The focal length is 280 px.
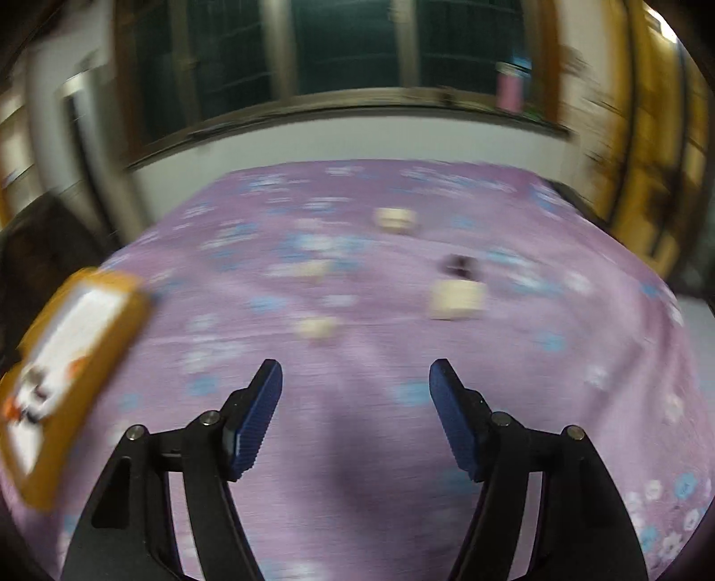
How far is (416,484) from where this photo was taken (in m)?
0.13

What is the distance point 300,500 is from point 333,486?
22mm

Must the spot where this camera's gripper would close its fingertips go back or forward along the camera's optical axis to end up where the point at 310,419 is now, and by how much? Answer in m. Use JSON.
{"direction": "forward", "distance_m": 0.039}

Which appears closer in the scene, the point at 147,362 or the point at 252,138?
the point at 147,362

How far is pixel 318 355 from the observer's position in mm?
207

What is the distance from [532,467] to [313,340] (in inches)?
7.20

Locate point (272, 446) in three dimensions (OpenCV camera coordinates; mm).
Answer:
(-54, 99, 154)

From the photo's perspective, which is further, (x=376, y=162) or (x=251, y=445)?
(x=376, y=162)

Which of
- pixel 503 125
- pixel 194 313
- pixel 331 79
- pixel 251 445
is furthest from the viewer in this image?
pixel 331 79

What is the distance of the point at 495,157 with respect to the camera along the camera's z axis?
1.02m

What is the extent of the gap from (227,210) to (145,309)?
0.26 metres

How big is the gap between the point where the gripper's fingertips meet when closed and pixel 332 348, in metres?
0.08

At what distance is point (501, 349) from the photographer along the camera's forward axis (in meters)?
0.19

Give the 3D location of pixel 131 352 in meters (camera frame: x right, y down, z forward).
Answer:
(-0.240, 0.062, 0.218)

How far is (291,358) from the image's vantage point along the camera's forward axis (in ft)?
0.68

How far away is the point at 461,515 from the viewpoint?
4.34 inches

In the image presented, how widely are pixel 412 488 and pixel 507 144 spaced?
4.316ft

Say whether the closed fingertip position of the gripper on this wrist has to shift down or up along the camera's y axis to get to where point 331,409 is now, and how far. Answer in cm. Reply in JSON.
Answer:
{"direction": "down", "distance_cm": 4.1}

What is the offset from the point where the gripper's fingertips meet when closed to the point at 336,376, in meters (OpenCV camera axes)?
(-0.014, 0.023, 0.063)

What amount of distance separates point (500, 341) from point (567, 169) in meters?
1.32

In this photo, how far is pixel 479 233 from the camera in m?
0.31

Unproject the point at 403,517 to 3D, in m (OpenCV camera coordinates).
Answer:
(0.028, 0.126, 0.115)

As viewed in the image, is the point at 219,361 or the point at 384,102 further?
the point at 384,102

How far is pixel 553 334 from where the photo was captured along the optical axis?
194 mm

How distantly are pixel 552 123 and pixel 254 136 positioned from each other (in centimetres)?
144.2

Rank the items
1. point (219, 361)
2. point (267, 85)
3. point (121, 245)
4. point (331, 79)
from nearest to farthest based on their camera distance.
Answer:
point (219, 361)
point (331, 79)
point (267, 85)
point (121, 245)

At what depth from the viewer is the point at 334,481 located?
136 mm
